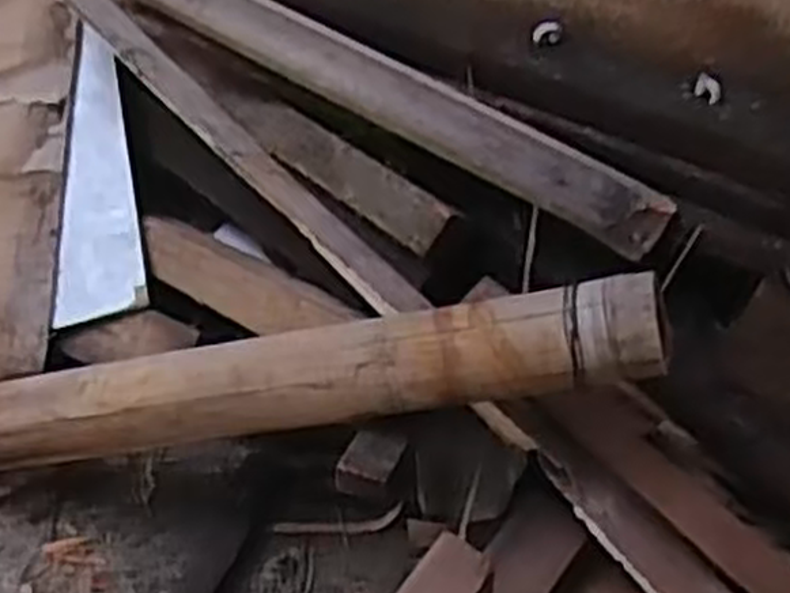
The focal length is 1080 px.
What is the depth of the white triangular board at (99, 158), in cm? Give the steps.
Edge pixels: (84, 23), (60, 329)
Physical size ≈ 25.2 cm
Size in the image = √((84 − 60)² + (329 − 23)²) = 307 px
Depth = focal length × physical size ÷ size in the image = 1080 × 25.2 ÷ 307 = 88.7 cm
